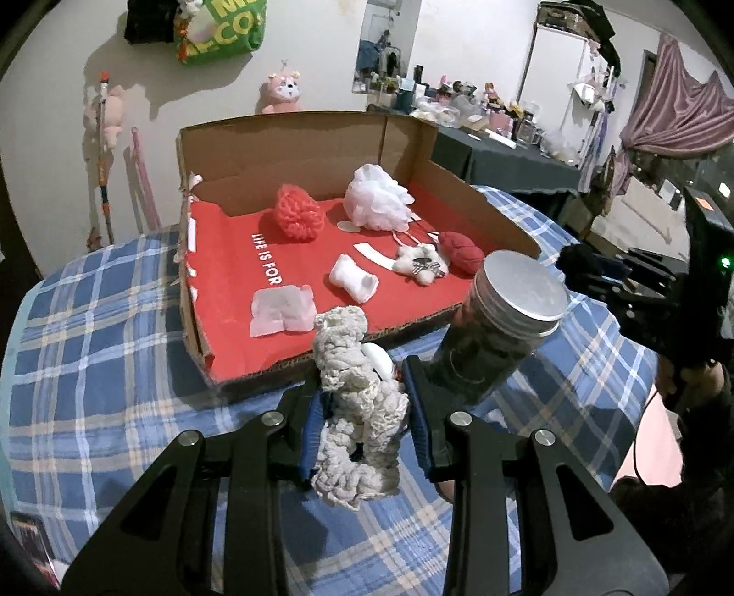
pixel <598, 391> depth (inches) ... 9.1
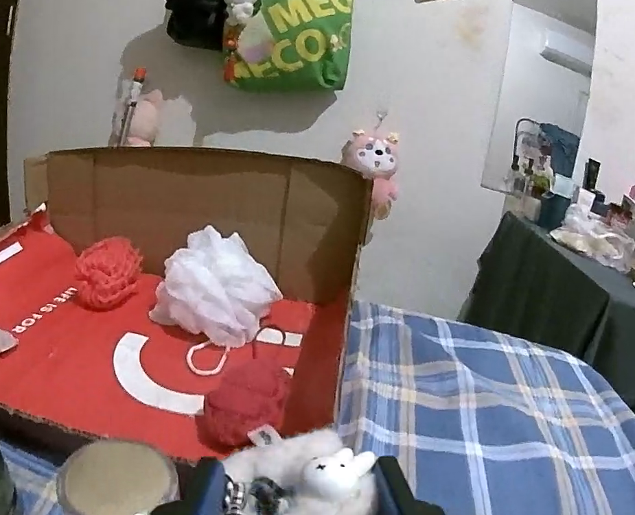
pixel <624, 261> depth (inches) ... 33.1
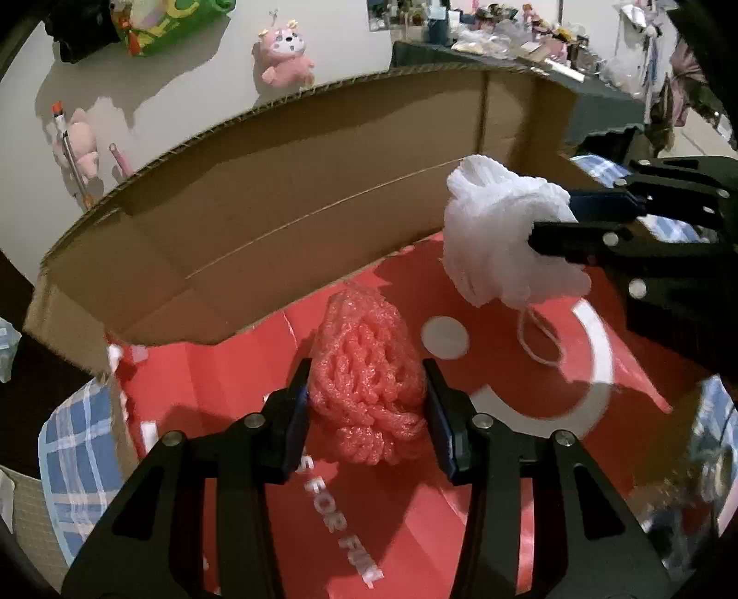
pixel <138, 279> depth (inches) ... 4.8
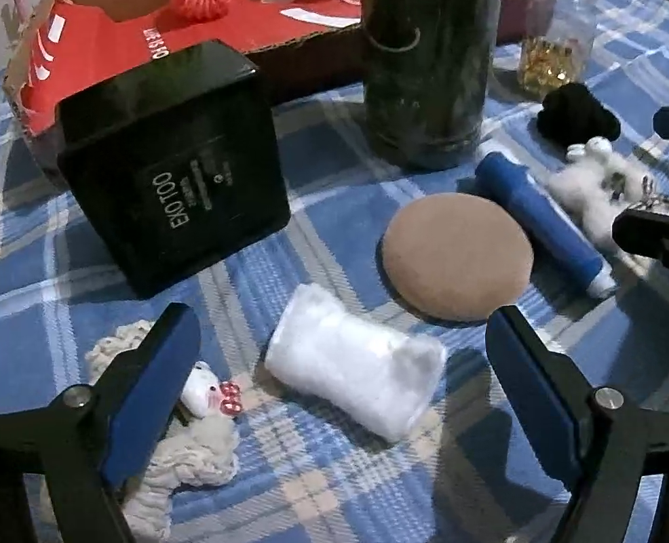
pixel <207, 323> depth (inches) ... 5.5
